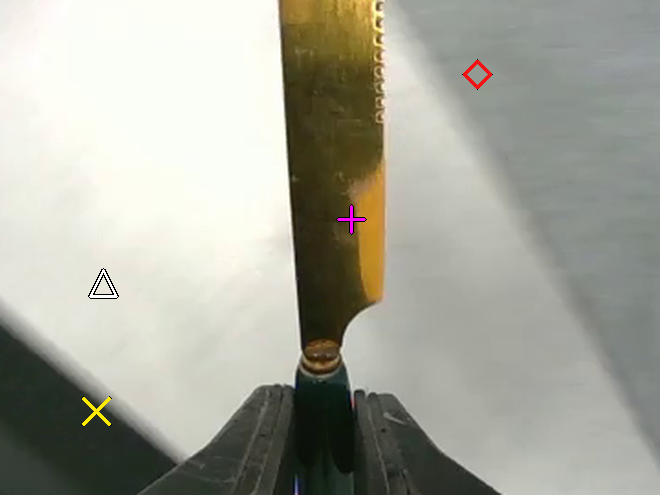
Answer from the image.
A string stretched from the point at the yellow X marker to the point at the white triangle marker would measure 5 cm.
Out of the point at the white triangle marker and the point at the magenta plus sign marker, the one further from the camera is the point at the white triangle marker.
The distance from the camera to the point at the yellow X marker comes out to 26 cm.
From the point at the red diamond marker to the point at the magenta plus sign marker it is 12 cm.
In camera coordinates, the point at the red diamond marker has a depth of 22 cm.
